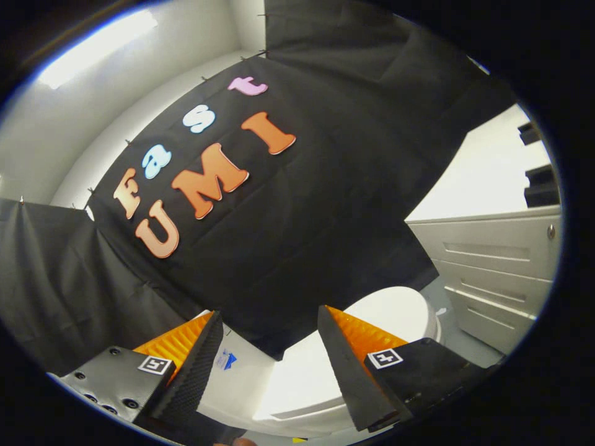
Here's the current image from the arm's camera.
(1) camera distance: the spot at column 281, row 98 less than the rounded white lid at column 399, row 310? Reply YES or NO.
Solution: NO.
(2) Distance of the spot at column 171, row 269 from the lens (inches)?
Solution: Its depth is about 42.2 in.
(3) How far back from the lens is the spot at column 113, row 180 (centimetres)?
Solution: Depth: 98.1 cm.
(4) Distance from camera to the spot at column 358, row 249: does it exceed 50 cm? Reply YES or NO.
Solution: YES.
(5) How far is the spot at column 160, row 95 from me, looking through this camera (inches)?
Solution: Looks like 37.3 in.
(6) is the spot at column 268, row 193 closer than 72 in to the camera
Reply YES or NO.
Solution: YES.
